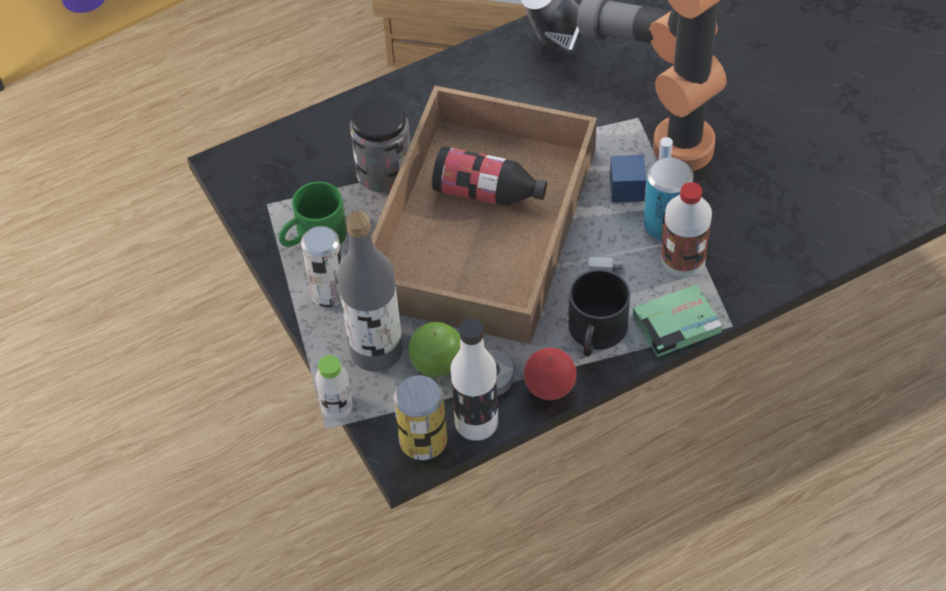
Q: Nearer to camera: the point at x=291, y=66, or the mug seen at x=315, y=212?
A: The mug seen at x=315, y=212
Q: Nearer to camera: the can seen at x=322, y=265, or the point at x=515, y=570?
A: The can seen at x=322, y=265
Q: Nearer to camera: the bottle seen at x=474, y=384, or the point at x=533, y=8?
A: The bottle seen at x=474, y=384
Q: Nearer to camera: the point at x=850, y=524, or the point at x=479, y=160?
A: The point at x=479, y=160
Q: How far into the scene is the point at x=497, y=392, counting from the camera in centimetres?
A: 231 cm
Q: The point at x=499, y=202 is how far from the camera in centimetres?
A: 248 cm
